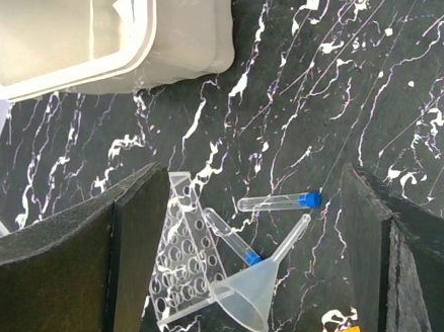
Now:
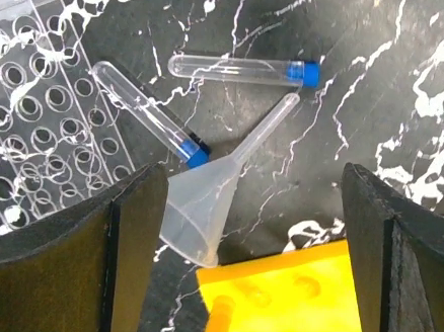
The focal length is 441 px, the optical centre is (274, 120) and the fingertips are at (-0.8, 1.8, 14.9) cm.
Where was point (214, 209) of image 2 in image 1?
[263, 295]
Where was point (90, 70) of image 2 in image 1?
[202, 214]
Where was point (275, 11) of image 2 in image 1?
[290, 165]
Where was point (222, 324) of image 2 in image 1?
out of view
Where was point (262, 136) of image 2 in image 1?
[290, 242]
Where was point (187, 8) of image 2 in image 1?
[247, 171]
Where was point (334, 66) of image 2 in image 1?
[328, 193]
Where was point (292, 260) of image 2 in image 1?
out of view
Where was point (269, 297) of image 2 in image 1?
out of view
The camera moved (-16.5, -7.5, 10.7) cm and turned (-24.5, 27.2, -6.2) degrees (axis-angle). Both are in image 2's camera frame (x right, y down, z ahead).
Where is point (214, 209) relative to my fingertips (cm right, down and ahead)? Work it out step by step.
In image 1: (263, 295)
Lens distortion: small
Without the rotation = (263, 295) rotated by (24.5, -27.2, 6.2) degrees = (30, 90)
Shift in x = 30 - 214 = -184 px
Pixels from centre = 30 - 274 = -244 px
Depth = (focal length · move right - pixels from centre · move ahead) / shift = (441 · (-16.5) - (-244) · 10.7) / (-184) = (-7276.5 - (-2610.8)) / (-184) = -4665.7 / (-184) = 25.4 cm
Right of the camera = (x - centre x) · depth / focal length = (214 - 274) · 25.4 / 441 = -3.5 cm
Down from the camera = (y - centre y) · depth / focal length = (209 - 120) · 25.4 / 441 = 5.1 cm
Offset = (right, down, depth) - fingertips = (-3.5, 5.1, 25.4) - (-0.8, 1.8, 14.9) = (-2.7, 3.3, 10.5) cm
Between the fingers? no
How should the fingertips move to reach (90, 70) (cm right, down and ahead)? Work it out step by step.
In image 1: (202, 214)
Lens distortion: small
Without the rotation = (202, 214) rotated by (24.5, -27.2, 6.2) degrees = (-58, -6)
Shift in x = -58 - 90 = -148 px
Pixels from centre = -58 - 274 = -332 px
Depth = (focal length · move right - pixels from centre · move ahead) / shift = (441 · (-16.5) - (-332) · 10.7) / (-148) = (-7276.5 - (-3552.4)) / (-148) = -3724.1 / (-148) = 25.2 cm
Right of the camera = (x - centre x) · depth / focal length = (90 - 274) · 25.2 / 441 = -10.5 cm
Down from the camera = (y - centre y) · depth / focal length = (70 - 120) · 25.2 / 441 = -2.9 cm
Offset = (right, down, depth) - fingertips = (-10.5, -2.9, 25.2) - (-0.8, 1.8, 14.9) = (-9.7, -4.7, 10.3) cm
Between the fingers? no
